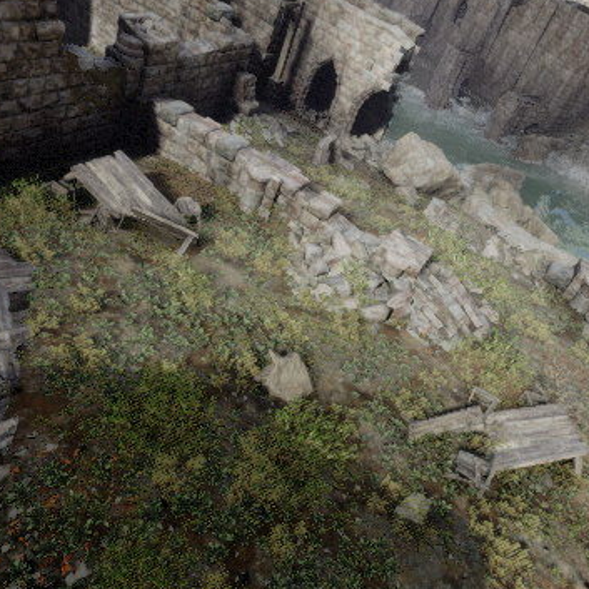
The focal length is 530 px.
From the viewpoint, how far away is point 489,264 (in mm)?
17044

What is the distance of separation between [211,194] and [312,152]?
19.5 feet

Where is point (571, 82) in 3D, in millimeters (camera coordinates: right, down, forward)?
(21816, -16719, 39052)

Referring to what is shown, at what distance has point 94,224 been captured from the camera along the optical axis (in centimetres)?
1348

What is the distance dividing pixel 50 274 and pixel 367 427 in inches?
291

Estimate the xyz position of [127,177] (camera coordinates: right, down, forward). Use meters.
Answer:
(-4.40, -3.18, 14.19)

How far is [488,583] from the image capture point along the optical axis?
8.95 m

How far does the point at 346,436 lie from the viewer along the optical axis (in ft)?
32.1

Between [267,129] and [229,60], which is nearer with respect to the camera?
[229,60]

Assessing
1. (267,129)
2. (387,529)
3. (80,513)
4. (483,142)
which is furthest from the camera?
(483,142)

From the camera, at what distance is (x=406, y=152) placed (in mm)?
19882

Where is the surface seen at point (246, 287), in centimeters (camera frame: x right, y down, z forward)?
(-114, -24, 1314)

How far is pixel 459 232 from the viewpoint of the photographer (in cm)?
1860

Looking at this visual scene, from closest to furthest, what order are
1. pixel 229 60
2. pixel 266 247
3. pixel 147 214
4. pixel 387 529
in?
pixel 387 529
pixel 147 214
pixel 266 247
pixel 229 60

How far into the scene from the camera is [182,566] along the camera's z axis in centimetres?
812

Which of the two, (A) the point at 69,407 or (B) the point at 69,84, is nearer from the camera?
(A) the point at 69,407

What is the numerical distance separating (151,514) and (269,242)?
7.98 m

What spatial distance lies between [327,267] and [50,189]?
7501mm

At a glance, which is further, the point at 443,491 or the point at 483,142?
the point at 483,142

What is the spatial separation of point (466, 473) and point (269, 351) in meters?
4.34

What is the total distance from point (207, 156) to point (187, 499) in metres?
10.6

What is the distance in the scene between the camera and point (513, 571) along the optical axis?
30.4ft

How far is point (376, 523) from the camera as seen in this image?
9330 mm
